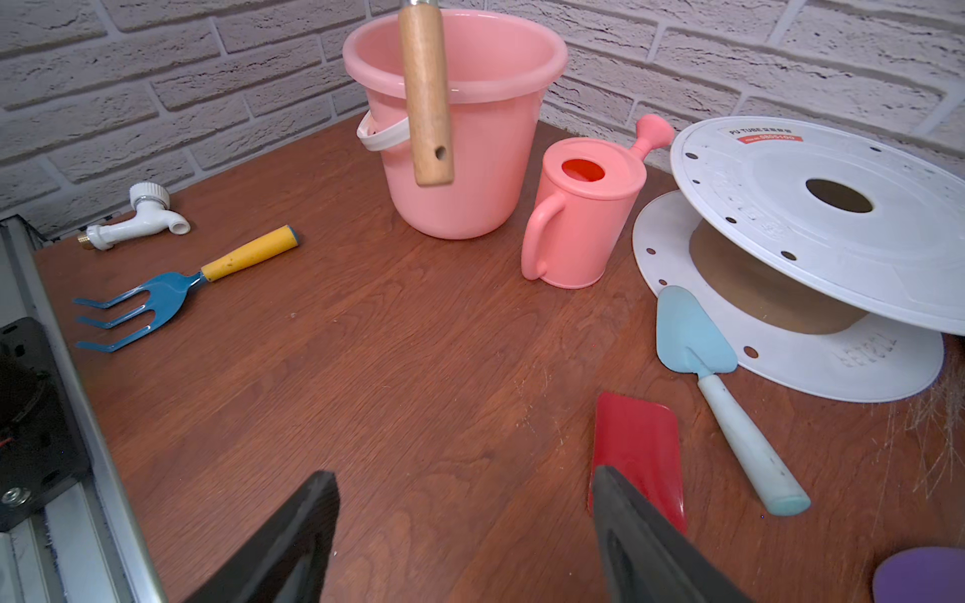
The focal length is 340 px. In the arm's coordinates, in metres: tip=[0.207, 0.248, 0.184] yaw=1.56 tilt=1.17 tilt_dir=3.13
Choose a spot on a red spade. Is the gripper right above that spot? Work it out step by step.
Red spade: pixel (636, 433)
Going straight down, the gripper lands at: (469, 557)
Offset right in the image ≈ 0.133 m
Offset up in the image ≈ 0.076 m
Image right, in the arm's axes = (cos(yaw), sin(yaw)) = (cos(1.56), sin(1.56)) = (0.011, 1.000)
Image up, in the arm's axes = (-sin(yaw), cos(yaw)) = (-1.000, 0.011)
Move = offset right × image right + offset up × image up = 0.133 × (0.011, 1.000) + 0.076 × (-1.000, 0.011) = (-0.075, 0.134) m
New position = tip + move = (0.207, 0.248) + (-0.075, 0.134) = (0.132, 0.382) m
Distance to move = √((-0.075)² + 0.134²) = 0.154 m
Lined up (within 0.02 m)? 0.154 ≥ 0.02, so no
